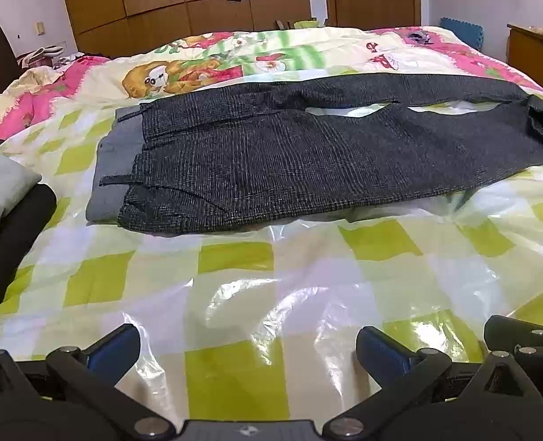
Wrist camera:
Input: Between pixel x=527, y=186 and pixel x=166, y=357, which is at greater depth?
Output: pixel x=527, y=186
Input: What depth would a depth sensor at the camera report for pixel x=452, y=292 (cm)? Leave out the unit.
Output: 18.0
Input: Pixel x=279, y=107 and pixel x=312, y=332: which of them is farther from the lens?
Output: pixel x=279, y=107
